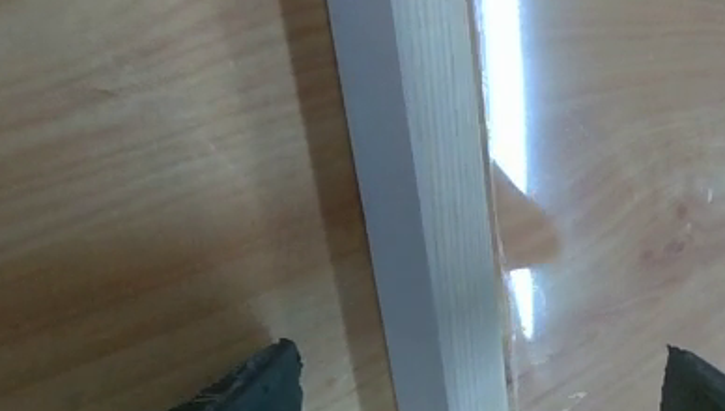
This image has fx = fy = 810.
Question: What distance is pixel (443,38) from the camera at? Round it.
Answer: 14 centimeters

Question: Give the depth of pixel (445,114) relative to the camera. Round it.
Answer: 14 centimeters

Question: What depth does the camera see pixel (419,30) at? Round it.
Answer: 13 centimeters

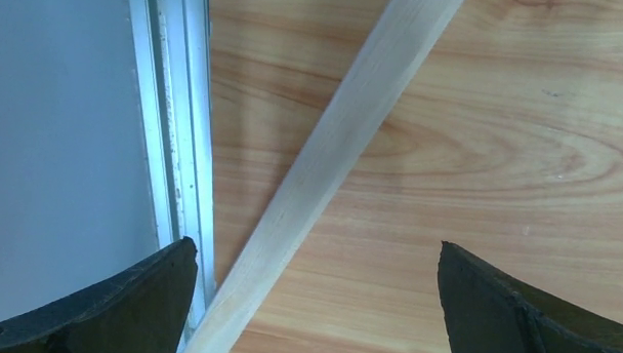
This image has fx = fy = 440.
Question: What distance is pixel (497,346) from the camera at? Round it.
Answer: 10 centimeters

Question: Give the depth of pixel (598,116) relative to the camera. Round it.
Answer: 16 centimeters

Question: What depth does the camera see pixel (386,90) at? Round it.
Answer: 16 centimeters

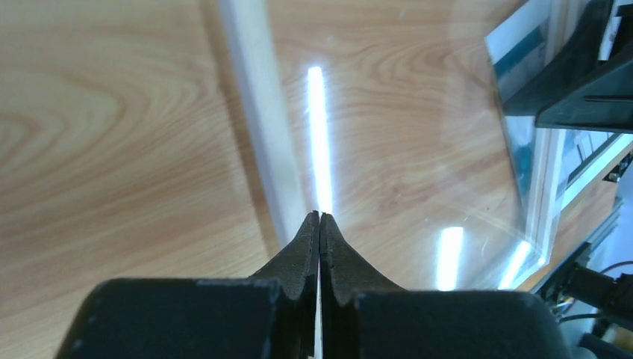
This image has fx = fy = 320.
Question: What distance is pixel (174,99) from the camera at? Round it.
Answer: 15 centimeters

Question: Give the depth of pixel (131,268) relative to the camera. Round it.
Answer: 16 centimeters

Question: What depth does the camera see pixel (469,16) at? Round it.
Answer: 26 centimeters

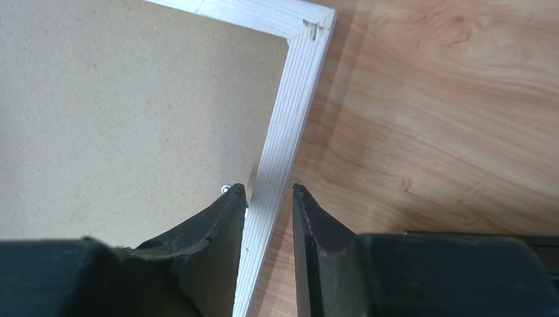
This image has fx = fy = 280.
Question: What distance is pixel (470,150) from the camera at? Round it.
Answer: 14 centimeters

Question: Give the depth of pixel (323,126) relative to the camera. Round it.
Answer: 15 centimeters

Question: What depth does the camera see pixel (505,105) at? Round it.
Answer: 13 centimeters

